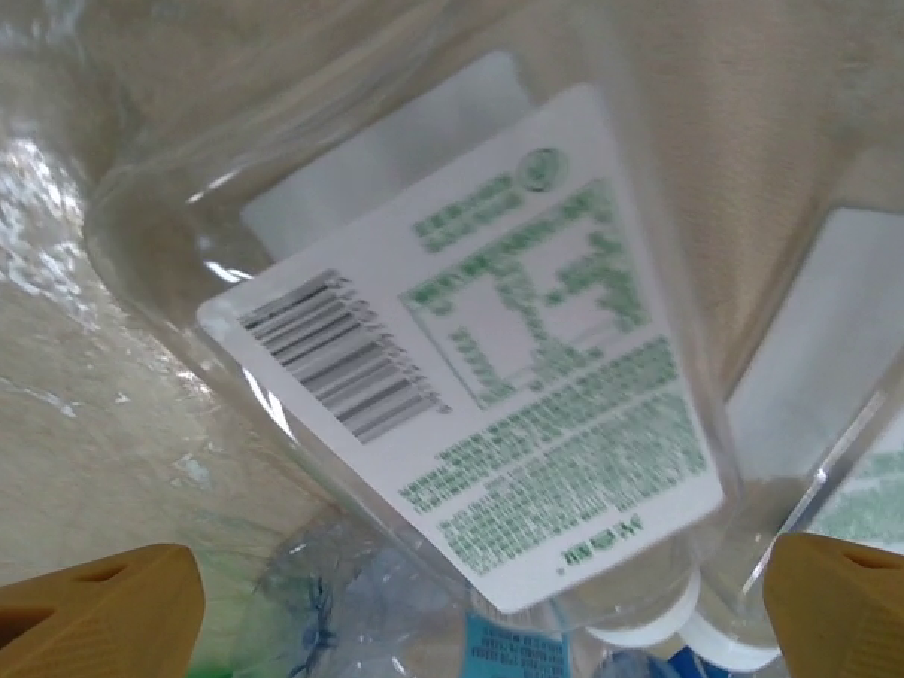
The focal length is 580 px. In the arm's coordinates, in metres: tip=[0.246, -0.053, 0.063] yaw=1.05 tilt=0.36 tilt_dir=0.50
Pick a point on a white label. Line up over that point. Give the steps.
White label: at (472, 346)
Spot straight below the gripper: (460, 522)
Error right in the image ≈ 0.002 m
Error up in the image ≈ 0.037 m
Image right, in the arm's axes = (cos(yaw), sin(yaw)) = (cos(1.05), sin(1.05)) = (0.498, 0.867)
Image up, in the arm's axes = (-sin(yaw), cos(yaw)) = (-0.867, 0.498)
Move = error right · image right + error up · image up = 0.002 · (0.498, 0.867) + 0.037 · (-0.867, 0.498) = (-0.031, 0.020) m
Goal = tip + move = (0.246, -0.053) + (-0.031, 0.020) = (0.215, -0.033) m
Length of the move = √((-0.031)² + 0.020²) = 0.037 m
Already lined up (within 0.02 m)? 0.037 ≥ 0.02, so no
